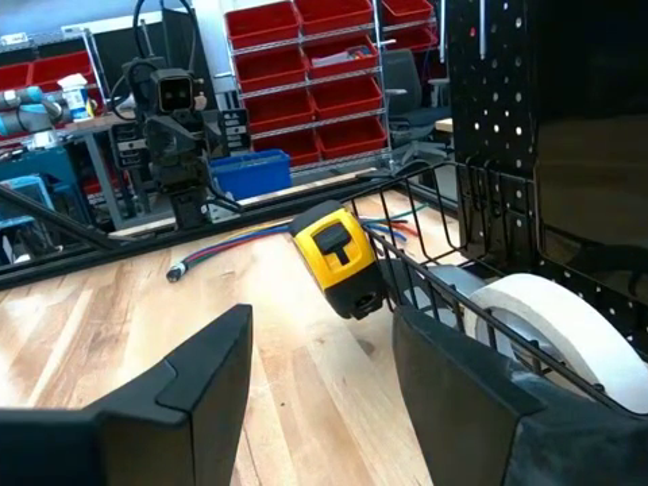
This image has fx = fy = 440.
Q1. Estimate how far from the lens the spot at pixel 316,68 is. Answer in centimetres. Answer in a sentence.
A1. Along the camera's viewing axis, the spot at pixel 316,68 is 350.6 cm out.

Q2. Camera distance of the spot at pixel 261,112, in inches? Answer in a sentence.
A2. The estimated depth of the spot at pixel 261,112 from the camera is 140.7 in.

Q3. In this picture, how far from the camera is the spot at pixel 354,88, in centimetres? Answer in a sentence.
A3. In this image, the depth of the spot at pixel 354,88 is roughly 368.5 cm.

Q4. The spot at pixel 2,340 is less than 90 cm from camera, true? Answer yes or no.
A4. Yes

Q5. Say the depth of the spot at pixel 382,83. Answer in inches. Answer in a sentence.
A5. The spot at pixel 382,83 is at a depth of 144.4 in.

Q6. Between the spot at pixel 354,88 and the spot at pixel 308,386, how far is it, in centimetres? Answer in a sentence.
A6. Going straight from the spot at pixel 308,386 to the spot at pixel 354,88 covers 362.5 cm.

